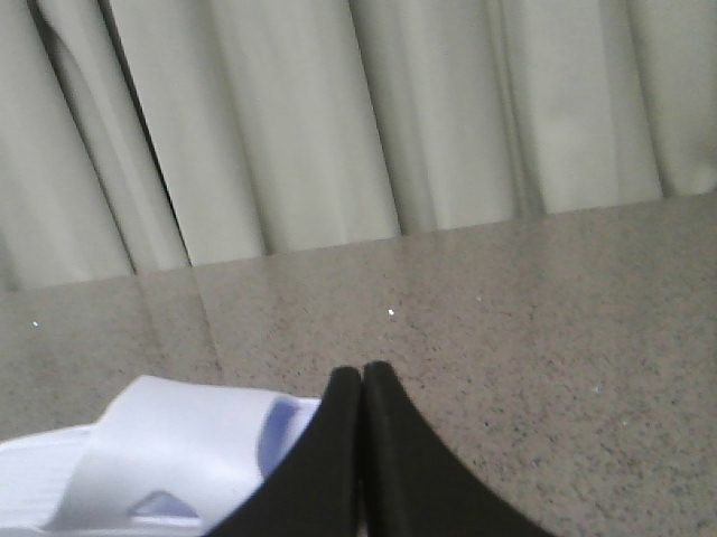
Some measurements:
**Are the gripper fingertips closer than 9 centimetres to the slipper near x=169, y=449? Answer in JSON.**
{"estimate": false}

